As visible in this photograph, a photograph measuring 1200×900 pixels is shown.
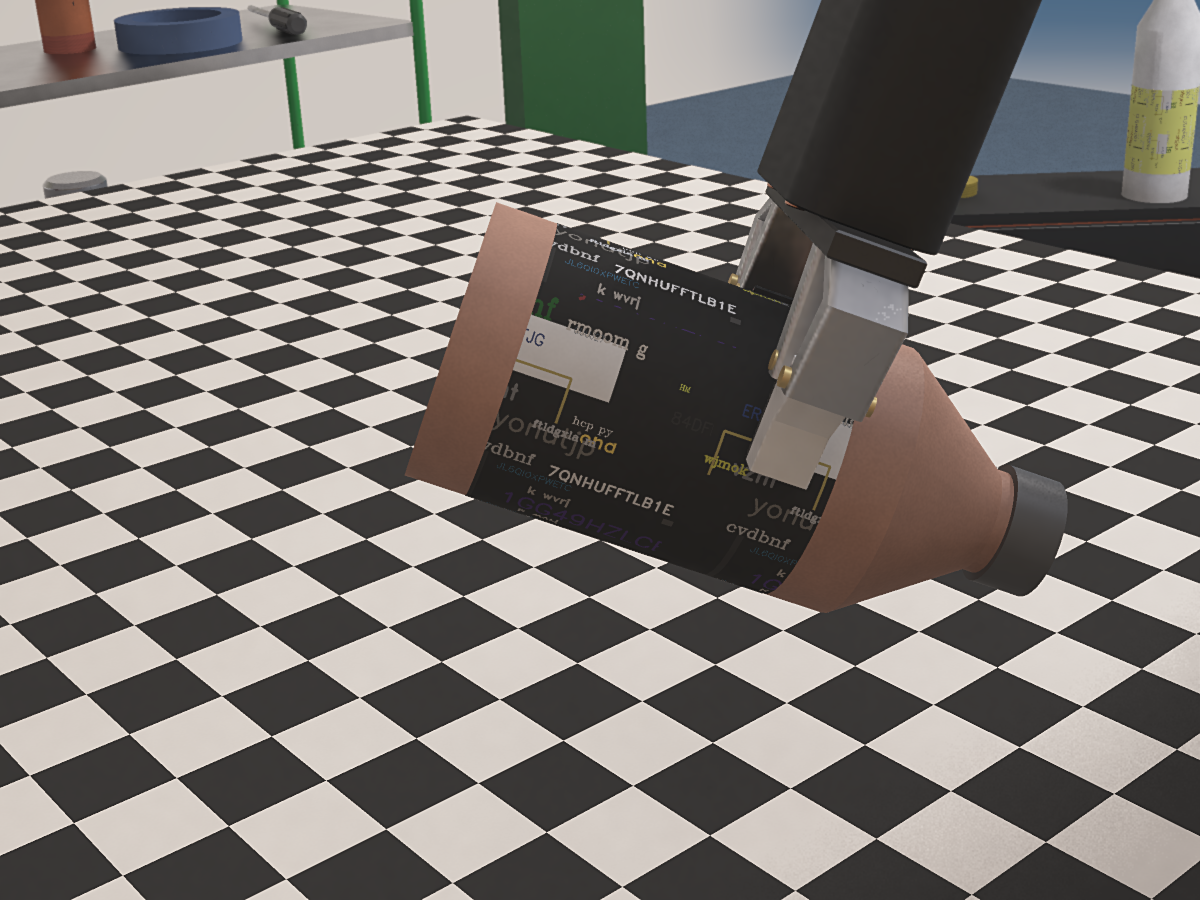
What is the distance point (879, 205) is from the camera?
1.096 feet

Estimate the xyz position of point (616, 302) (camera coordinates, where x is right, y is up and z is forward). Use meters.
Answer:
(0.004, 0.033, 0.355)

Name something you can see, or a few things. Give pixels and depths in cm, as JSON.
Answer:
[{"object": "bottle", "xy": [669, 419], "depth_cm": 35.1}]

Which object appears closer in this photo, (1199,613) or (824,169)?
(824,169)

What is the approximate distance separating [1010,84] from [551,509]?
5.933 metres

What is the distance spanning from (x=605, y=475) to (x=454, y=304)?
51.0 centimetres

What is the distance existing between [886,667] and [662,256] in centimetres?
46.0

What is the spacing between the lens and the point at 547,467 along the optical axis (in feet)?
1.169

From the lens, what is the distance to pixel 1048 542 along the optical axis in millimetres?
381

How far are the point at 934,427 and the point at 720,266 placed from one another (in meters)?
0.543

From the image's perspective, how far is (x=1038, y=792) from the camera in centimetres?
43.8

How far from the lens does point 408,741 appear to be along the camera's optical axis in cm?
47.2

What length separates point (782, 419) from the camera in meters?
0.337

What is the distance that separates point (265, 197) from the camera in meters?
1.084

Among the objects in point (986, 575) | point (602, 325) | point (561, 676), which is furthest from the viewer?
point (561, 676)

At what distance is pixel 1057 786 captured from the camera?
440mm

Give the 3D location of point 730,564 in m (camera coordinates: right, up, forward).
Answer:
(0.030, -0.026, 0.370)

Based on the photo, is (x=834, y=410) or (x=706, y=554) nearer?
(x=834, y=410)
